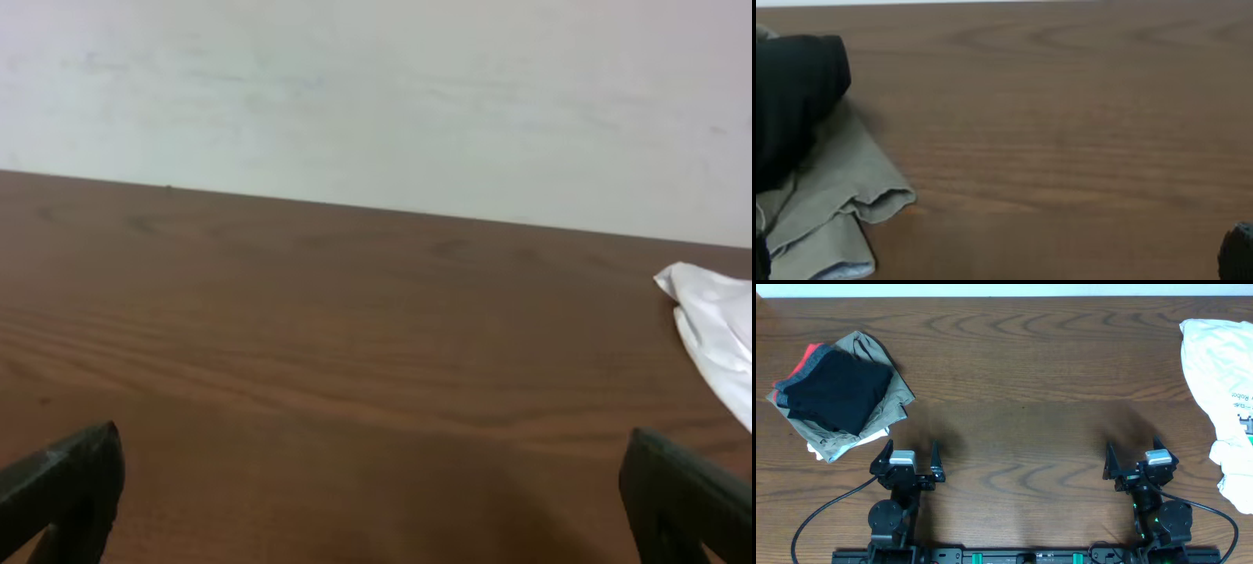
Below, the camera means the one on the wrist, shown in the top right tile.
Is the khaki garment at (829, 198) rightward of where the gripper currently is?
no
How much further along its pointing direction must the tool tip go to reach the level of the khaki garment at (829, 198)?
approximately 16.0cm
